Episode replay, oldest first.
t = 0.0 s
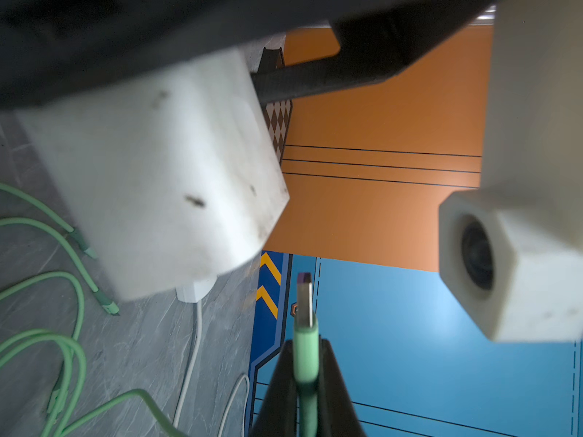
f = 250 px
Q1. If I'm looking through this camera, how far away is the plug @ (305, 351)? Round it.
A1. around 3in

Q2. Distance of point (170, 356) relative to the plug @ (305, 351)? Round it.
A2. around 13in

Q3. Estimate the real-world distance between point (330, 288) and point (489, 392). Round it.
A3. around 17in

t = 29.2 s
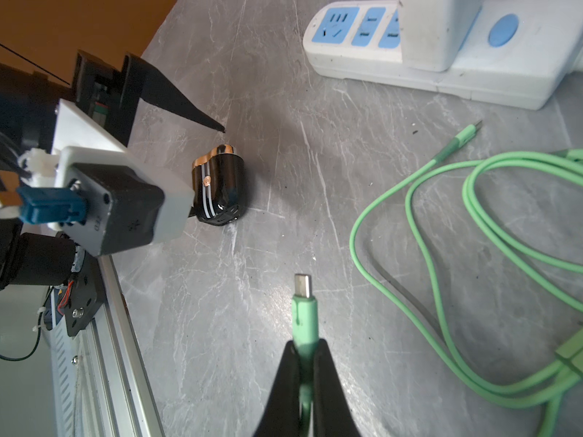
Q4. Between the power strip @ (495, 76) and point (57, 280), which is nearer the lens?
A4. the power strip @ (495, 76)

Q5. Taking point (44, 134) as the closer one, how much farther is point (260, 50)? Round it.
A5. around 6in

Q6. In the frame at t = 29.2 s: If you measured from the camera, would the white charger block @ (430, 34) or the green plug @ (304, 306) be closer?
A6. the green plug

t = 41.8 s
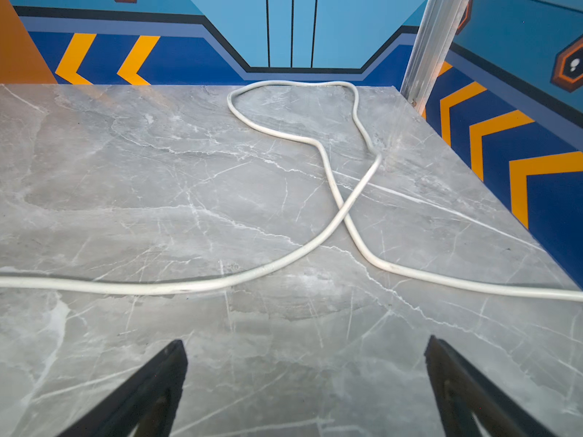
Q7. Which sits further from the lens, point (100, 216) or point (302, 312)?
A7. point (100, 216)

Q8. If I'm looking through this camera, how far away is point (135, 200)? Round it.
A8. around 9in

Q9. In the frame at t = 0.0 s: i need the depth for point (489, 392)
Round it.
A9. around 22in

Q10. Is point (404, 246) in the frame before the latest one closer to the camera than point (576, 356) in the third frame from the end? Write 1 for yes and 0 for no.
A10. 1

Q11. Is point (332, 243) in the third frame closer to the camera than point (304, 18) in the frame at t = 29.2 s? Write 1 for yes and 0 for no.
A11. 1

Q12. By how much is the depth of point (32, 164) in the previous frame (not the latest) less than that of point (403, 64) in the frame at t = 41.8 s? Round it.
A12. 12in

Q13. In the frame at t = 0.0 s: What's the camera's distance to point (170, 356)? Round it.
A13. around 13in

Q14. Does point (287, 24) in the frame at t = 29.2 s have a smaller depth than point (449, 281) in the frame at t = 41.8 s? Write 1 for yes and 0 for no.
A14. 0

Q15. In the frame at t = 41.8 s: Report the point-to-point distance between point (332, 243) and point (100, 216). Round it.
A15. around 8in

